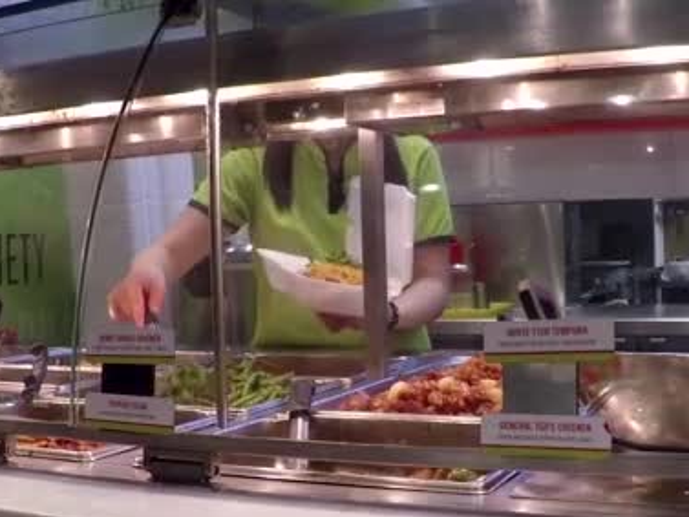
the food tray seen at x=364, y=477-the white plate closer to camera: The food tray.
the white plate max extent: 0.22 m.
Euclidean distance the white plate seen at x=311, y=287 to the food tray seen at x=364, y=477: 0.64 m.
